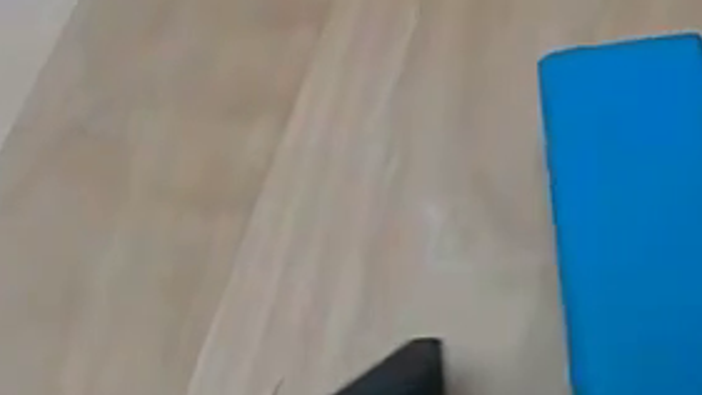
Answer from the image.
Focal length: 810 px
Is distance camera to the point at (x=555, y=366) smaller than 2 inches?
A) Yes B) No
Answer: B)
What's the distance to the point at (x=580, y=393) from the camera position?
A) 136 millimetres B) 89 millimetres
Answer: B)
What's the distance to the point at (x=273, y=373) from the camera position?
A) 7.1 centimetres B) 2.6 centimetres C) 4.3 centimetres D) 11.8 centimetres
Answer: D)
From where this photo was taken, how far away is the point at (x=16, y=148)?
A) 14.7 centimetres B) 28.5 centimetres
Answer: A)
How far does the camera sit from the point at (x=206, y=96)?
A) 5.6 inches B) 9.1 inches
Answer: A)
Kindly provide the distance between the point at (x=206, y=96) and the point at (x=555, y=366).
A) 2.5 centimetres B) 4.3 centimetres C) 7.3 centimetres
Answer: C)
